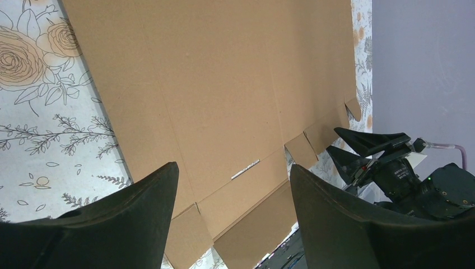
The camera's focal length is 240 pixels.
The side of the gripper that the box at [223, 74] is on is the left.
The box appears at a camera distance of 302 mm.
